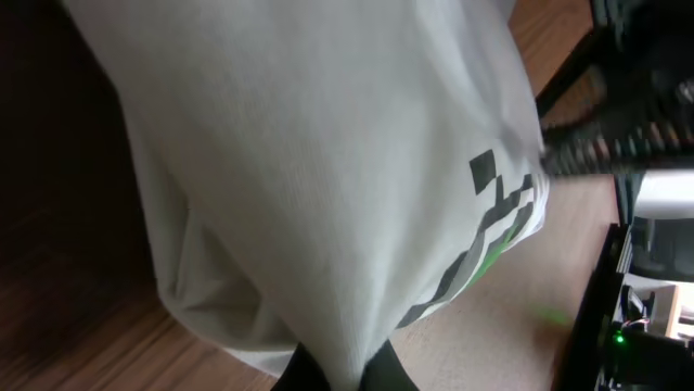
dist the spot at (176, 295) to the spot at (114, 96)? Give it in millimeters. 56 mm
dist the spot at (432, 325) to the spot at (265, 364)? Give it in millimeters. 108 mm
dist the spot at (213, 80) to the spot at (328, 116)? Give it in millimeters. 39 mm
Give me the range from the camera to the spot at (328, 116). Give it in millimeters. 118 mm
